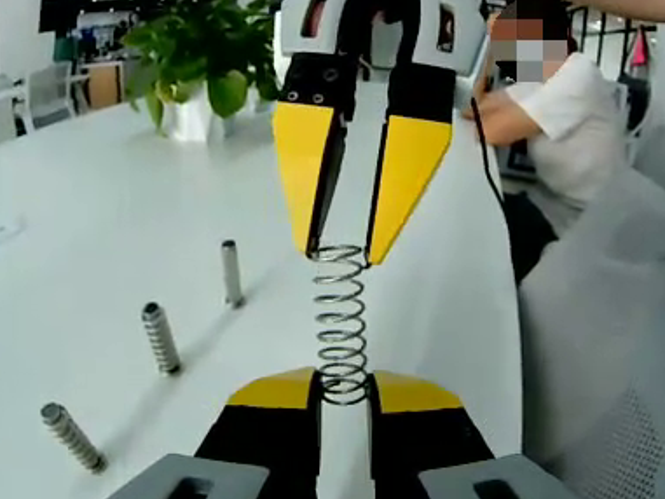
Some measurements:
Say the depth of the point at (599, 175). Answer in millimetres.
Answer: 733
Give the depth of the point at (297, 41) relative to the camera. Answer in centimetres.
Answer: 11.6
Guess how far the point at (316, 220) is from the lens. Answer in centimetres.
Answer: 11.3
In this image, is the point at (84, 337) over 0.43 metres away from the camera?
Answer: nope
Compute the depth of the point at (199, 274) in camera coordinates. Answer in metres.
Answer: 0.325
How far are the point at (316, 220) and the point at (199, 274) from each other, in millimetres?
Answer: 244
